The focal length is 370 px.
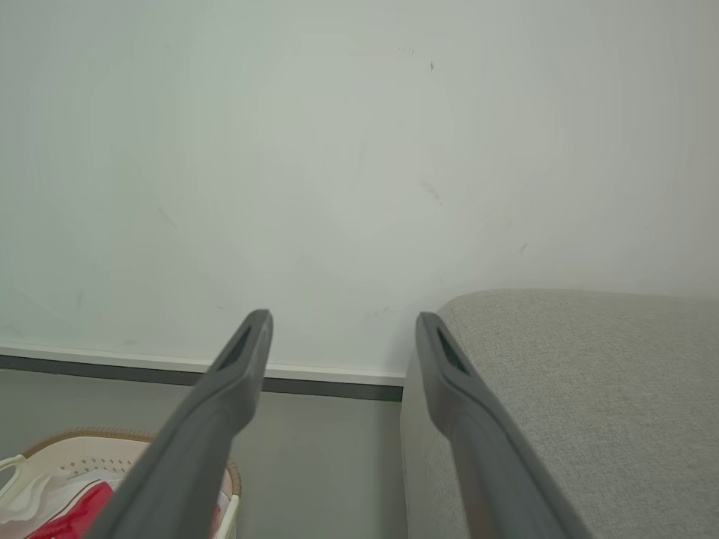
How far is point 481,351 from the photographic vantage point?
1.223 ft

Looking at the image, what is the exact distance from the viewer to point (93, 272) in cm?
64.5

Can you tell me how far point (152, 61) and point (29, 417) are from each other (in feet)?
2.230

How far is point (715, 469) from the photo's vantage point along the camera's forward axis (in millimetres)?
219

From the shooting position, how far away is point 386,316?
0.664 metres

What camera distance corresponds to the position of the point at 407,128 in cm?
53.3

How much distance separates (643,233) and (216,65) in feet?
2.245

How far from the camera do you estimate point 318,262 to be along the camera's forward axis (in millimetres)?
624

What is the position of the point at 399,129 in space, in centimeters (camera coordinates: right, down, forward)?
(5.5, -19.8, 53.3)

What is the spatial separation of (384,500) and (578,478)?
0.406 meters

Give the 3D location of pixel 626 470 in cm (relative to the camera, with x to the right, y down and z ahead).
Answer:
(17.6, 13.2, 22.9)

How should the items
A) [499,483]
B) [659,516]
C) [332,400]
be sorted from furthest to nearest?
[332,400]
[659,516]
[499,483]

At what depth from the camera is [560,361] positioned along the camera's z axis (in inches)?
12.99

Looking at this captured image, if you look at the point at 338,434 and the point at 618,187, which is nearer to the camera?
the point at 618,187

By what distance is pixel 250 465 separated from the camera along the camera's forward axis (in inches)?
23.23

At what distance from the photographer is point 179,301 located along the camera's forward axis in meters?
0.665

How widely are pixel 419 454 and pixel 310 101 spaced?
47.6 cm

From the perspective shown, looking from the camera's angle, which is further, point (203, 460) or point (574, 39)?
point (574, 39)

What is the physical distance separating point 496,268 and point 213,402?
1.976ft

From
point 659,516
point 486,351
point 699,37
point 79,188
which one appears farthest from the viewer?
point 79,188

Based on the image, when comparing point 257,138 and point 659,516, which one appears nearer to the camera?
point 659,516

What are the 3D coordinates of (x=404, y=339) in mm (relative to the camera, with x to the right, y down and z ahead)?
(82, 133, 684)

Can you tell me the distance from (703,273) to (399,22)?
622 millimetres
